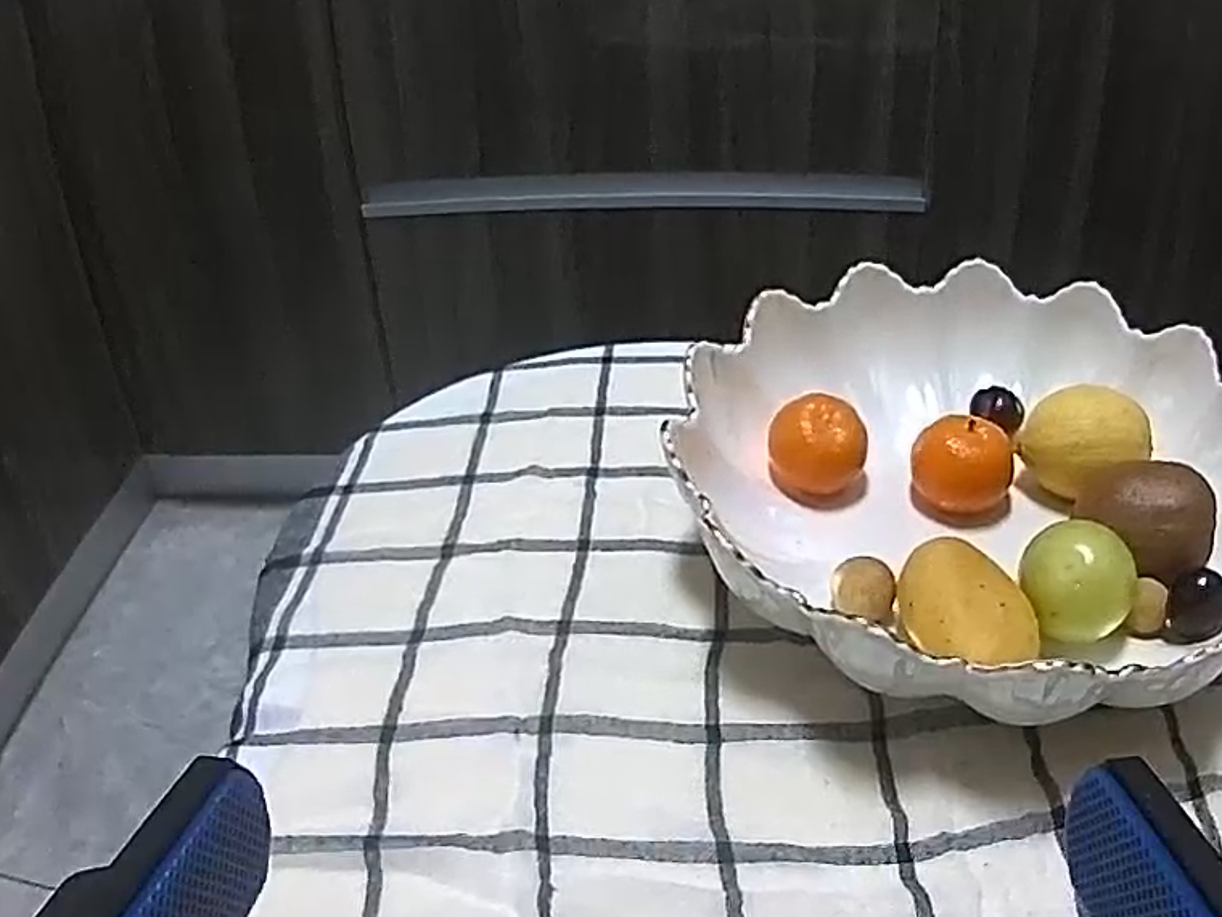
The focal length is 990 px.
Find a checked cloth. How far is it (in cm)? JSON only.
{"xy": [616, 842], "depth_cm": 31.8}
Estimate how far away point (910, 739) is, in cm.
35.1
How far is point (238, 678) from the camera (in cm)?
100.5
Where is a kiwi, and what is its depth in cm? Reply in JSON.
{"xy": [1148, 515], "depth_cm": 36.8}
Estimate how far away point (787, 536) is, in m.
0.430
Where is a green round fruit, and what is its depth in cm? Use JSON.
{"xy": [1078, 579], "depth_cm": 34.7}
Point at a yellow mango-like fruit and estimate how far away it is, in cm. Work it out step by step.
Position in the image: (967, 599)
Opposite edges: (897, 588), (1035, 614)
Span in the image = √((1035 − 897)² + (614 − 588)²) = 140 px
Real span ≈ 5.2 cm
Distance from the camera = focal length × real span ÷ span in the image = 990 × 5.2 ÷ 140 = 36.8 cm
